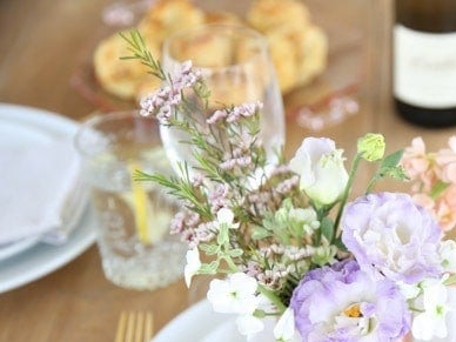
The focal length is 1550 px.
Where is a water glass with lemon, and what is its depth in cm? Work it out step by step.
Position in the image: (129, 201)
Edges: (111, 114), (151, 288)
Span in pixels = sqrt((151 - 111)^2 + (288 - 114)^2) = 179 px
Real span: about 13.1 cm
Depth = focal length * real span / span in pixels = 1550 * 13.1 / 179 = 113.4 cm
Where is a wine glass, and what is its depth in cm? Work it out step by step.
Position in the image: (226, 87)
Edges: (209, 25), (253, 176)
Span in pixels = sqrt((253 - 209)^2 + (176 - 25)^2) = 157 px
Real span: about 11.2 cm
Depth = focal length * real span / span in pixels = 1550 * 11.2 / 157 = 110.6 cm
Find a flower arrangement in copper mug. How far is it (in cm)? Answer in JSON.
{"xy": [336, 233], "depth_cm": 86.0}
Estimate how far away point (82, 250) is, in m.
1.14
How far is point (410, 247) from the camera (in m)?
0.81
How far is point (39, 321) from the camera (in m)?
1.10
